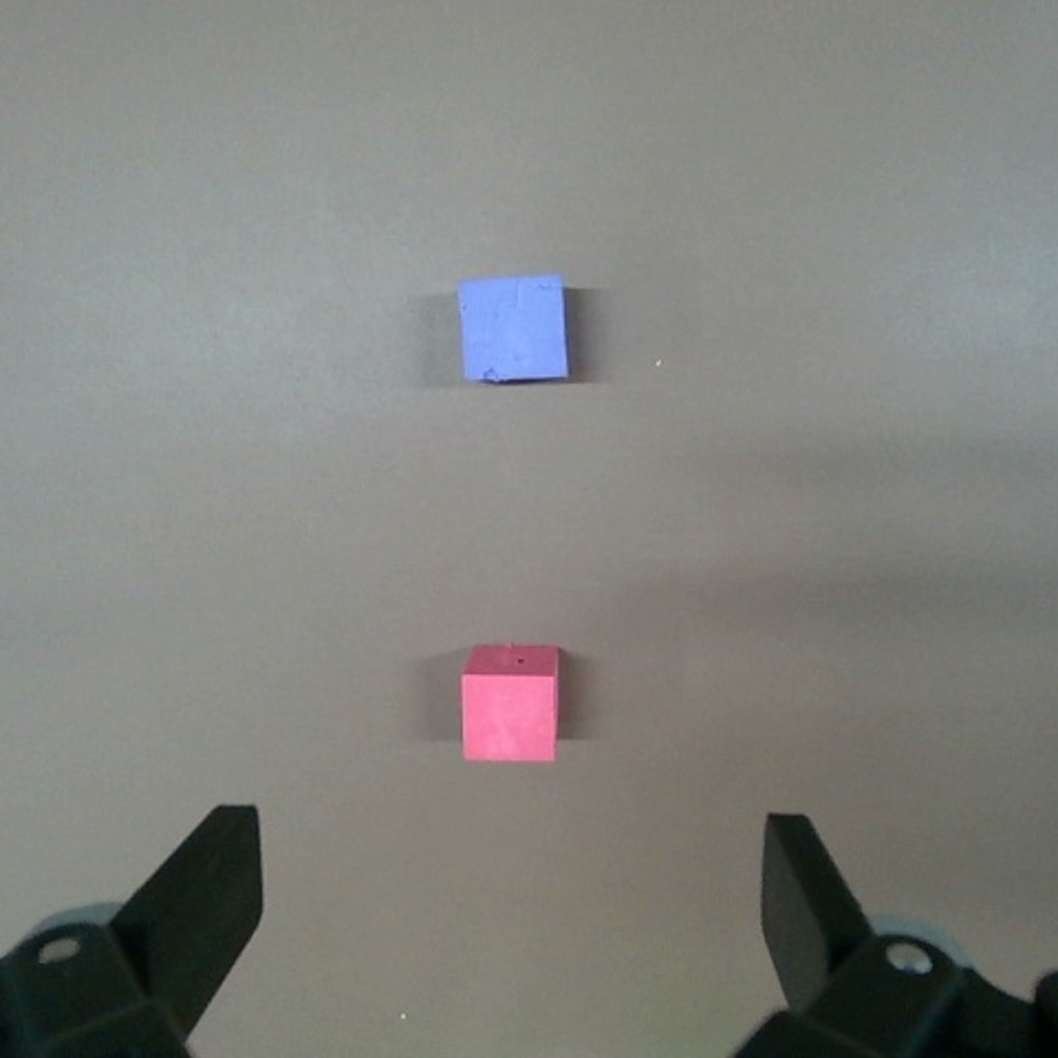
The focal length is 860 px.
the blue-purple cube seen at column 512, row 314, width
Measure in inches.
That'd be about 2.3 inches.
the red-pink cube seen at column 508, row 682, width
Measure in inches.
That'd be about 2.4 inches.
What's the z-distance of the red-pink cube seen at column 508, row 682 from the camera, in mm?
The depth is 549 millimetres.
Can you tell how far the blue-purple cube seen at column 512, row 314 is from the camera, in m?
Estimated at 0.505 metres.
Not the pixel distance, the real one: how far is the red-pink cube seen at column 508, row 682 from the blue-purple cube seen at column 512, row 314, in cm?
Around 22.9 centimetres, point to point.
